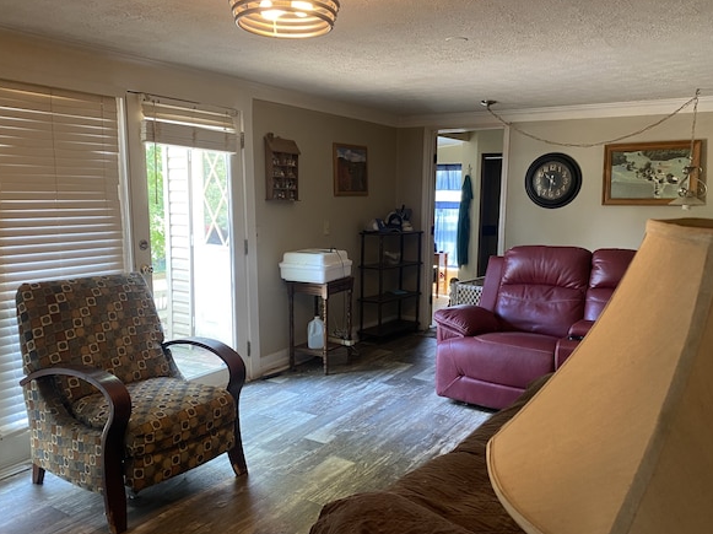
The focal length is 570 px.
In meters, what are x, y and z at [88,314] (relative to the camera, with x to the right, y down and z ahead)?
(-1.31, 0.24, 2.77)

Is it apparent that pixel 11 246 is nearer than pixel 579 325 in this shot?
Yes

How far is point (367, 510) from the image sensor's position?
124 centimetres

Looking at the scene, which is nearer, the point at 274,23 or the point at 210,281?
the point at 274,23

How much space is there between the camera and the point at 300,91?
4455 mm

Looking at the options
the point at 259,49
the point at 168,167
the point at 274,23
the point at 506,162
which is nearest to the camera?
the point at 274,23

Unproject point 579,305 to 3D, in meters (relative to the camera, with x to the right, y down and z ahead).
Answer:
(1.56, 0.27, 3.96)

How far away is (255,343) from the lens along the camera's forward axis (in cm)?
435

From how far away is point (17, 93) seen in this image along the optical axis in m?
2.80

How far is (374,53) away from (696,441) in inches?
121

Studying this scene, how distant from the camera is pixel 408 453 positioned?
310 centimetres

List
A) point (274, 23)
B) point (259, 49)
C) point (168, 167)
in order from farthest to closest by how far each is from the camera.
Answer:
point (168, 167)
point (259, 49)
point (274, 23)

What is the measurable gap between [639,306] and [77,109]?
321 centimetres

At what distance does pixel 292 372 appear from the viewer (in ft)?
14.8

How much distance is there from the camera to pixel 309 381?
429cm

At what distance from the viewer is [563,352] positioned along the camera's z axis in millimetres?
3330

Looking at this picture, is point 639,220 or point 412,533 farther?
point 639,220

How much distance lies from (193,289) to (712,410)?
162 inches

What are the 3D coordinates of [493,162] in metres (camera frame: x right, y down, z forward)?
(1.89, -1.43, 7.80)

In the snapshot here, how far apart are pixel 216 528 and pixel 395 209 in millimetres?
4175

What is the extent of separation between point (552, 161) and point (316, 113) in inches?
87.8

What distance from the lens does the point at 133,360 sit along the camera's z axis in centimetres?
289

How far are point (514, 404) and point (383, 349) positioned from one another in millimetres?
3155
